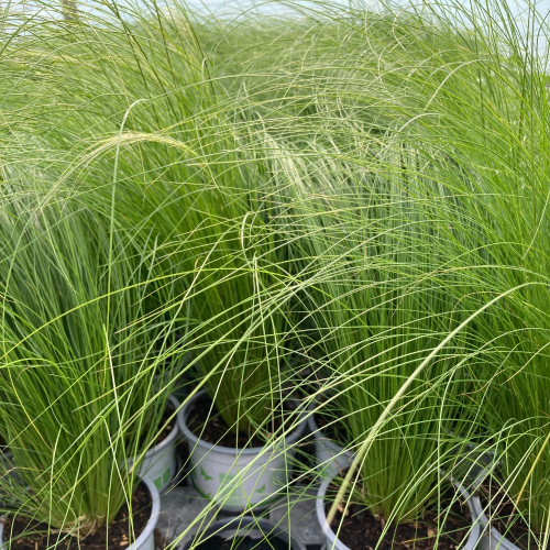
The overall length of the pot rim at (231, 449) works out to 6.4 inches.
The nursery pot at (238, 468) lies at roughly 41.2 inches from the camera.
